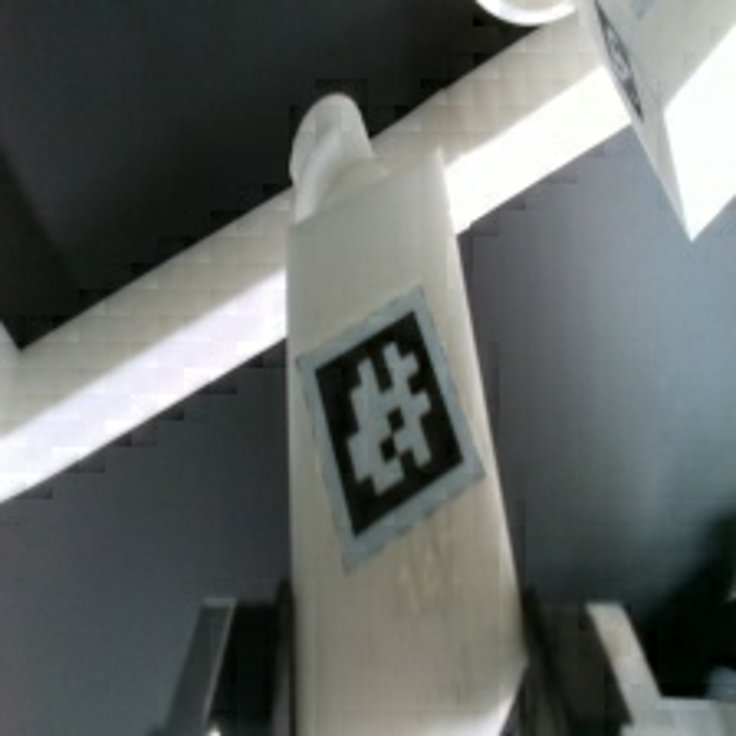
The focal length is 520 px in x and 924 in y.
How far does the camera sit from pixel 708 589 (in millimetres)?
499

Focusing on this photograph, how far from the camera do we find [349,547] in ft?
0.264

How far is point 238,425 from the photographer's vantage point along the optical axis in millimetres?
285

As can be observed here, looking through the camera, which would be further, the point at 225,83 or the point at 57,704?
the point at 57,704

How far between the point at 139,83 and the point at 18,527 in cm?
17.2

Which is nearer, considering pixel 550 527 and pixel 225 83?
pixel 225 83

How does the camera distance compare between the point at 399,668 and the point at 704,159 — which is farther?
the point at 704,159

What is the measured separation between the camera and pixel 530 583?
1.390 ft

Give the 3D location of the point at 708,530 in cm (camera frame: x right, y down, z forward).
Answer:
(28.9, 8.2, 45.0)

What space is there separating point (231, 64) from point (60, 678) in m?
0.277

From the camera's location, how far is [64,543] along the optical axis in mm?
295

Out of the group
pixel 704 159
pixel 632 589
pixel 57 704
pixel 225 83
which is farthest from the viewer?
pixel 632 589

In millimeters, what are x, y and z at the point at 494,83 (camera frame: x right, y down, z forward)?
(51, -66, 219)

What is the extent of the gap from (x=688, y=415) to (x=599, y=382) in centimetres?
8.8

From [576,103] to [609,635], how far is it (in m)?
0.163

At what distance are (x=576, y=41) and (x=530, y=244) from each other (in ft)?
0.242

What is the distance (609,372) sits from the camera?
334 millimetres

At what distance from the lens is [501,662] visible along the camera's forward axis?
0.076m

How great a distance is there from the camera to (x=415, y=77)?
223mm

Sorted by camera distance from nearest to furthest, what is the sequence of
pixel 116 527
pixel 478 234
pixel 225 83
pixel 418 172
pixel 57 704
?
pixel 418 172 → pixel 225 83 → pixel 478 234 → pixel 116 527 → pixel 57 704

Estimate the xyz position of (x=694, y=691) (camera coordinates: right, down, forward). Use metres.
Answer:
(0.329, 0.189, 0.531)

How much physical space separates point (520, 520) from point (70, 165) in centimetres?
30.9

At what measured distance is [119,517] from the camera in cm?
29.5
